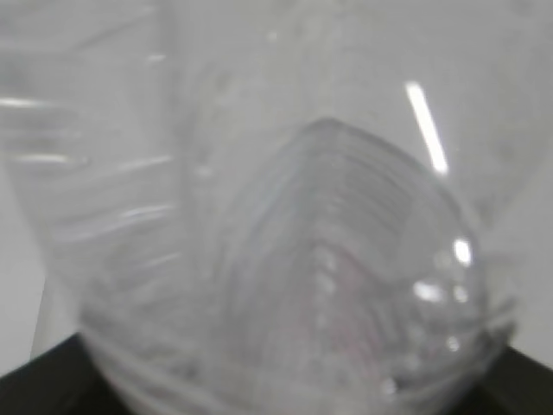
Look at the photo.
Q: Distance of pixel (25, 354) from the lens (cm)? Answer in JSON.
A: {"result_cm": 44.6}
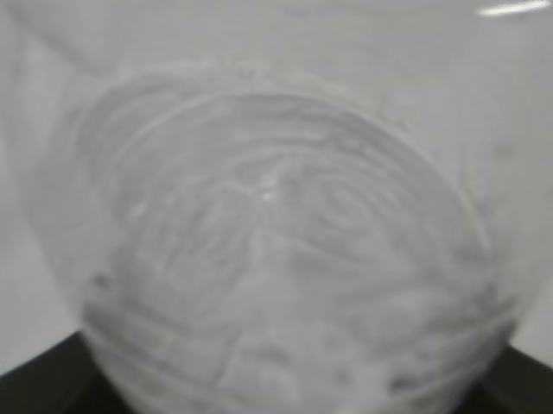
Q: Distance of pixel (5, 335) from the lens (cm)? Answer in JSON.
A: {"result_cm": 28.6}
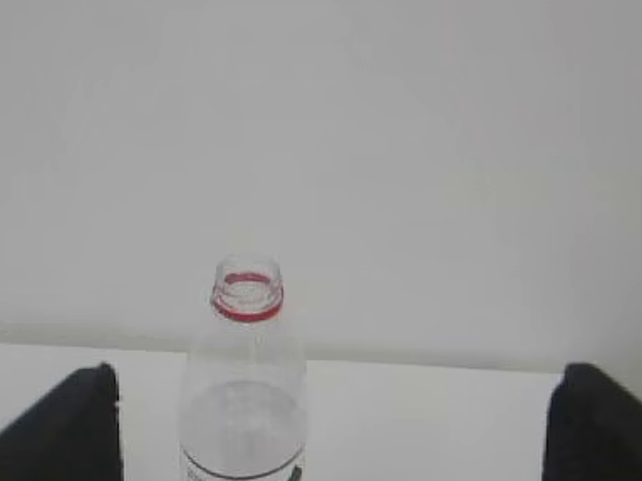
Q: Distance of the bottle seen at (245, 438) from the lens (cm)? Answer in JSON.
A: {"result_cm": 38.2}
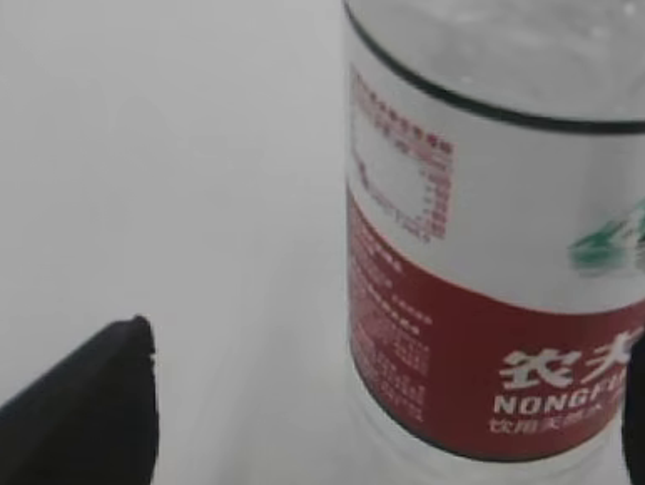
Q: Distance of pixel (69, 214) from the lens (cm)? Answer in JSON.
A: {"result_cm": 25.4}
